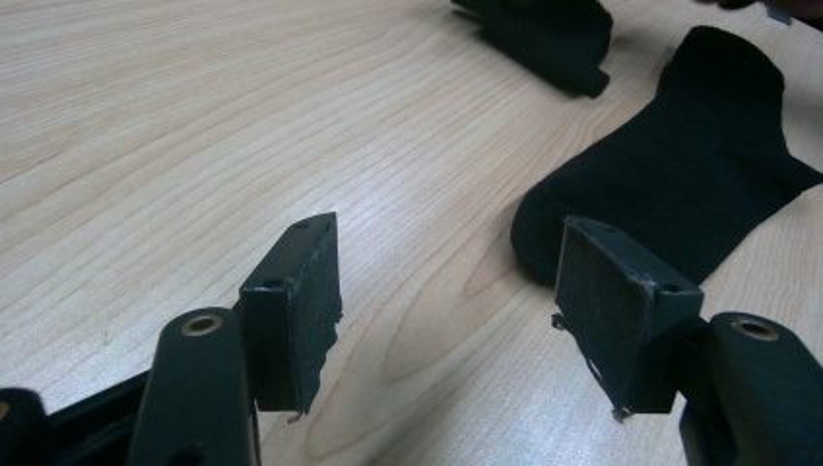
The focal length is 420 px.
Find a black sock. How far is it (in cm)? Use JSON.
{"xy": [693, 173], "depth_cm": 20.3}
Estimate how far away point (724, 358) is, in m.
0.061
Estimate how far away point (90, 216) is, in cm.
13.2
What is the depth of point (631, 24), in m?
0.310
